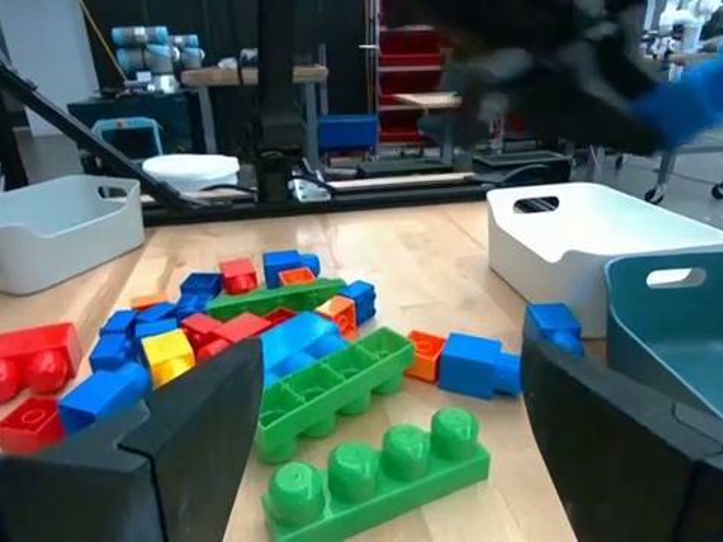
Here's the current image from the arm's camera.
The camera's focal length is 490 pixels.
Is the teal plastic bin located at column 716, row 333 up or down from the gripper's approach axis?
In the gripper's frame, the vertical direction toward the teal plastic bin located at column 716, row 333 is down.
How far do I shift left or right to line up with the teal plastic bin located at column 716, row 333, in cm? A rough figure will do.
For the fingers to line up with the teal plastic bin located at column 716, row 333, the hand should shift 29 cm right.
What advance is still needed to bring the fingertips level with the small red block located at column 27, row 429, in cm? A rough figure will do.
The remaining forward travel before the fingers are even with the small red block located at column 27, row 429 is 16 cm.
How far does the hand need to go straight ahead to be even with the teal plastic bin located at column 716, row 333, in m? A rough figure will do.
Measured along the approach axis, the fingertips are short of the teal plastic bin located at column 716, row 333 by 0.25 m.
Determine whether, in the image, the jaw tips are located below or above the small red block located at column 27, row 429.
In the image, the jaw tips are above the small red block located at column 27, row 429.
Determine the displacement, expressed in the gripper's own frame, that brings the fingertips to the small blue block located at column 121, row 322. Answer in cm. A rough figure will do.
In the gripper's own frame, the offset from the fingertips to the small blue block located at column 121, row 322 is 20 cm left, 12 cm down and 26 cm forward.
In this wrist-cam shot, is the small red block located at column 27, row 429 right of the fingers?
no
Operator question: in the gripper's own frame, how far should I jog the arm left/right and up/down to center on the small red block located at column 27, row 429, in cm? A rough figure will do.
The in-plane displacement from the gripper axis to the small red block located at column 27, row 429 amounts to 21 cm left and 14 cm down.
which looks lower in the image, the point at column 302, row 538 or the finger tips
The point at column 302, row 538 is lower in the image.
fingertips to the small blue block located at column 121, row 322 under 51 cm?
yes
